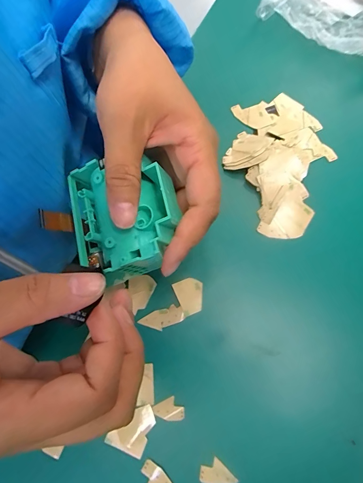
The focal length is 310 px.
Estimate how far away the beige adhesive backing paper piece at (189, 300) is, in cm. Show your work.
Edge pixels: (184, 279), (198, 312)
Real span ≈ 3.1 cm
Apparent span = √((198 - 184)² + (312 - 279)²) = 36 px
Distance = focal length × real span / apparent span = 310 × 3.1 / 36 = 26.7 cm
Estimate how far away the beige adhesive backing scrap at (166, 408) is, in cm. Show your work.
Edge pixels: (152, 408), (184, 409)
Real span ≈ 2.4 cm
Apparent span = √((184 - 152)² + (409 - 408)²) = 32 px
Distance = focal length × real span / apparent span = 310 × 2.4 / 32 = 23.2 cm
